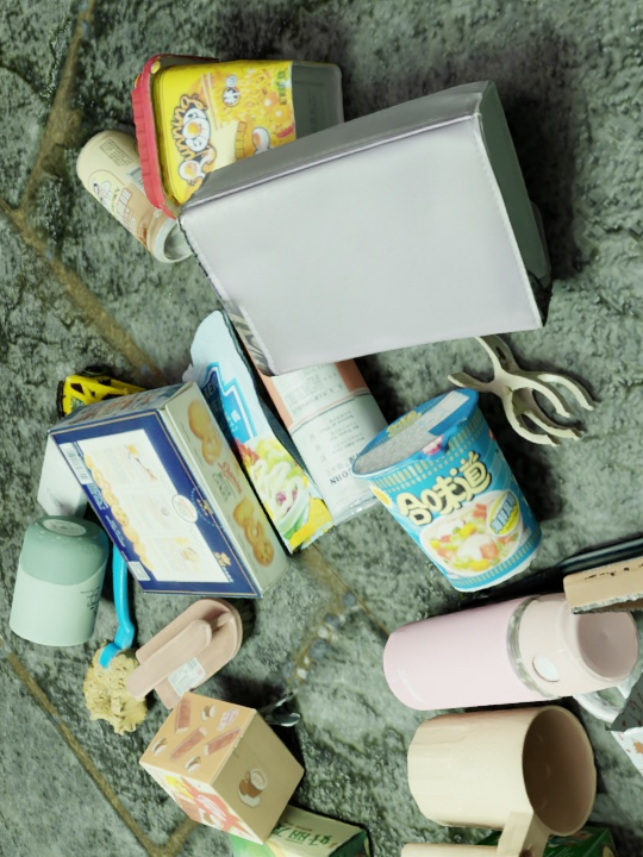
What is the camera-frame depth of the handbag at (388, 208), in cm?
69.2
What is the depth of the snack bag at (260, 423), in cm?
87.9
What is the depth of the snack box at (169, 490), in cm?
92.9
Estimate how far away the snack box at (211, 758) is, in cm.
95.8
